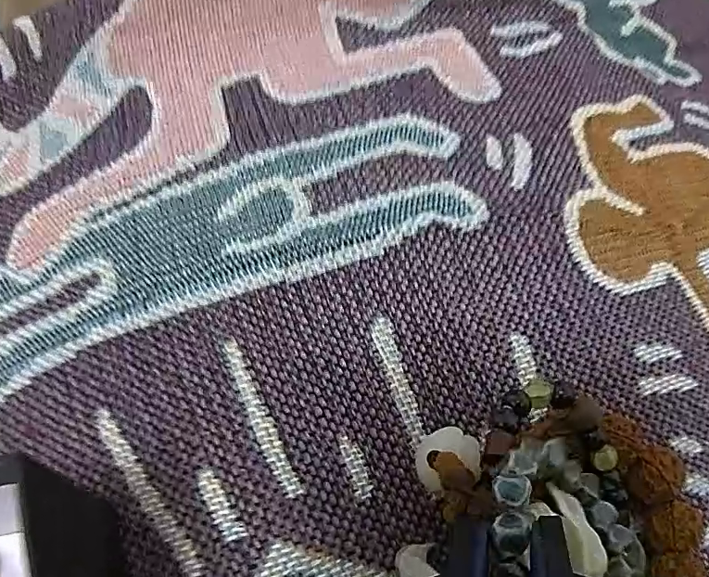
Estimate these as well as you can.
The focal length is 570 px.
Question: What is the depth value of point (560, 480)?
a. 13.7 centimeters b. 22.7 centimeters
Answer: a. 13.7 centimeters

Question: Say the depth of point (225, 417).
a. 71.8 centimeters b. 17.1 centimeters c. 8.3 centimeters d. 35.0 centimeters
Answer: b. 17.1 centimeters

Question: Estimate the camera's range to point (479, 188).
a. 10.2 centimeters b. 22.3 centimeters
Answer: b. 22.3 centimeters

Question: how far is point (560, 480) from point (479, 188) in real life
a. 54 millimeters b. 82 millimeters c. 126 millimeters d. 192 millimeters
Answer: c. 126 millimeters

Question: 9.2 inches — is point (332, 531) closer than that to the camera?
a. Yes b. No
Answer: a. Yes

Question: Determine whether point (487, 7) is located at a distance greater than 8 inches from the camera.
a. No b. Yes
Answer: b. Yes

